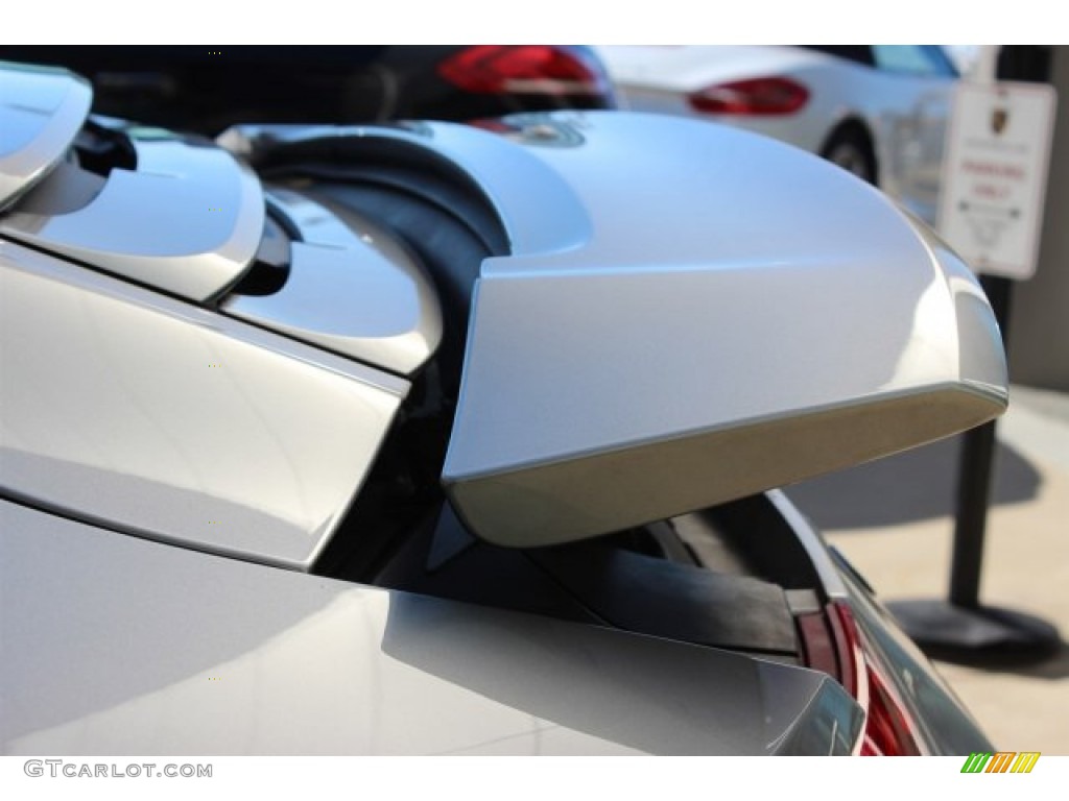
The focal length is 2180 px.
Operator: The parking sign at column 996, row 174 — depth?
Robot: Approximately 472.0cm.
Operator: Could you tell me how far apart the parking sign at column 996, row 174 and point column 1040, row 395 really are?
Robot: I'd say 210.1cm.
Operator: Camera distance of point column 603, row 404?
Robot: Around 256.1cm.
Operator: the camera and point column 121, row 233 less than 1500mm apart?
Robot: No.
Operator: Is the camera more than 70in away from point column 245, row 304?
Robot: Yes.
